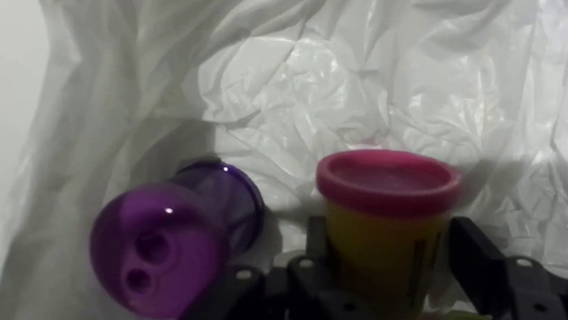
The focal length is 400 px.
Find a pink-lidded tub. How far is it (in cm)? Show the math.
Pixel: (388, 227)
Opposite edges: (325, 214), (437, 250)
Size in pixels = √((437 − 325)² + (250 − 214)²) = 118 px
Real size ≈ 4.2 cm
Depth = focal length × real size ÷ size in pixels = 400 × 4.2 ÷ 118 = 14.2 cm
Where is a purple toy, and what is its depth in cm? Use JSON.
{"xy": [181, 236], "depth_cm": 12.5}
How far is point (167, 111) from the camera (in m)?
0.166
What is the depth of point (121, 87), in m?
0.126
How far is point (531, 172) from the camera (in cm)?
15.9
